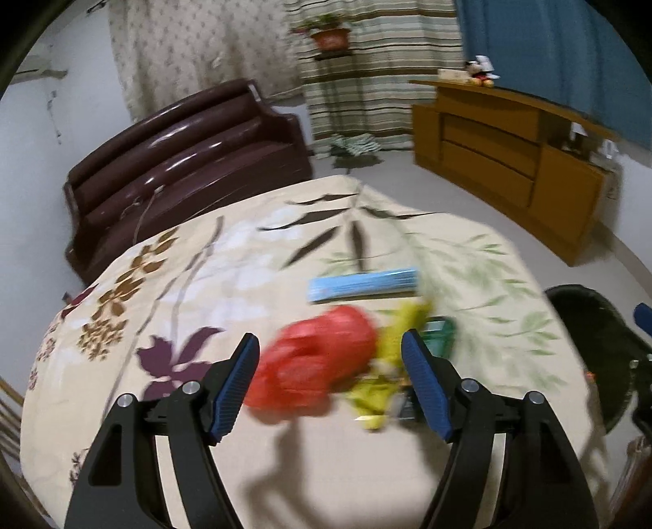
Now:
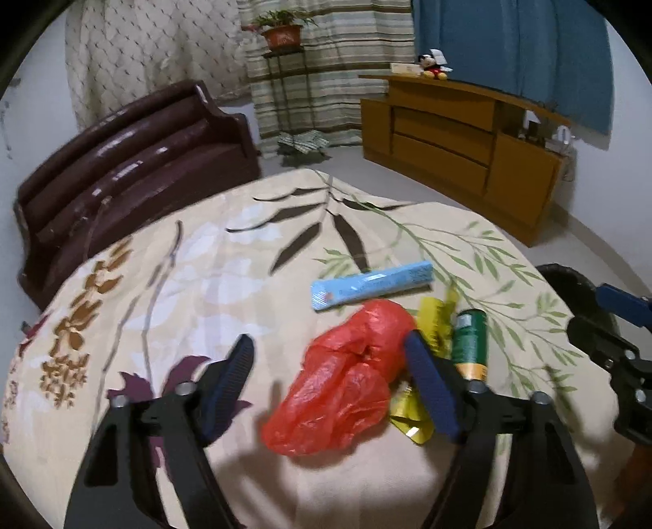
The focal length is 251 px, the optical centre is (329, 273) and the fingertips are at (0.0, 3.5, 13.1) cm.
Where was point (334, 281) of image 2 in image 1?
[330, 280]
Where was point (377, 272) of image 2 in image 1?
[369, 274]
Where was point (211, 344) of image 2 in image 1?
[225, 319]
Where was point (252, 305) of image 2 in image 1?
[264, 292]
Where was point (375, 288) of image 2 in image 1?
[364, 288]
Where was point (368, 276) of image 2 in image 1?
[359, 277]
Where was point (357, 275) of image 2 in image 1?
[351, 276]
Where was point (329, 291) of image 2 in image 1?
[323, 287]
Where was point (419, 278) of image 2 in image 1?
[403, 283]
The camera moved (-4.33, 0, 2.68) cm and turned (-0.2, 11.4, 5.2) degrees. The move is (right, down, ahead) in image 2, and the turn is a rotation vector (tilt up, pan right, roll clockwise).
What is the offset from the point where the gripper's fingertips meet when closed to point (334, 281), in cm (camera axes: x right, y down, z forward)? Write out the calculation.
Match in image 1: (330, 280)
Lens distortion: small
Corrected for the turn = (330, 280) rotated by (0.2, -11.4, -5.2) degrees = (280, 281)
Disparity in x = 280 - 334 = -54 px
Pixels from centre = 280 - 329 = -49 px
Depth = (focal length * move right - pixels from centre * move ahead) / disparity = (251 * (-4.33) - (-49) * 2.68) / (-54) = (-1086.83 - (-131.32)) / (-54) = -955.51 / (-54) = 17.7 cm
Right of the camera = (x - centre x) * depth / focal length = (334 - 329) * 17.7 / 251 = 0.4 cm
Down from the camera = (y - centre y) * depth / focal length = (281 - 273) * 17.7 / 251 = 0.6 cm
Offset = (right, down, depth) - fingertips = (0.4, 0.6, 17.7) - (0.0, 3.5, 13.1) = (0.4, -2.9, 4.6) cm
Between the fingers? no
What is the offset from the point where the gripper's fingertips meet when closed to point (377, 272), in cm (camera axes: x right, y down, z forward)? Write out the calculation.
Match in image 1: (369, 274)
Lens distortion: small
Corrected for the turn = (369, 274) rotated by (0.2, -11.4, -5.2) degrees = (319, 272)
Disparity in x = 319 - 377 = -58 px
Pixels from centre = 319 - 329 = -10 px
Depth = (focal length * move right - pixels from centre * move ahead) / disparity = (251 * (-4.33) - (-10) * 2.68) / (-58) = (-1086.83 - (-26.8)) / (-58) = -1060.03 / (-58) = 18.3 cm
Right of the camera = (x - centre x) * depth / focal length = (377 - 329) * 18.3 / 251 = 3.5 cm
Down from the camera = (y - centre y) * depth / focal length = (272 - 273) * 18.3 / 251 = -0.1 cm
Offset = (right, down, depth) - fingertips = (3.5, -0.1, 18.3) - (0.0, 3.5, 13.1) = (3.5, -3.6, 5.2) cm
Between the fingers? no
